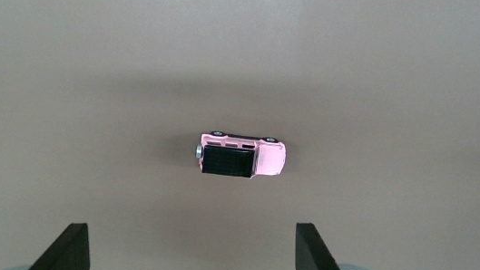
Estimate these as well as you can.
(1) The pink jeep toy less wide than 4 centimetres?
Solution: no
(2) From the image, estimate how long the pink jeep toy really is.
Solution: approximately 12.8 centimetres
